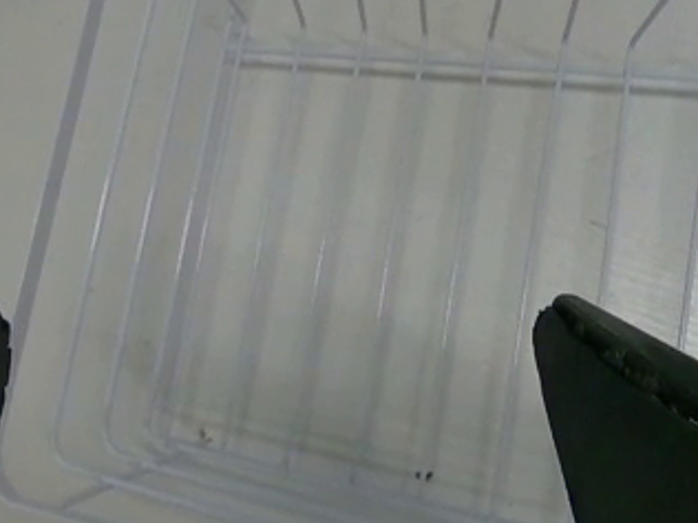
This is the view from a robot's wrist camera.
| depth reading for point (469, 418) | 38.0 cm |
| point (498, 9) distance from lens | 39.6 cm |
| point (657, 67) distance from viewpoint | 37.7 cm |
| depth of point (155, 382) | 42.4 cm |
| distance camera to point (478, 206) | 39.2 cm |
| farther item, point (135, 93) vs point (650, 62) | Point (135, 93) |
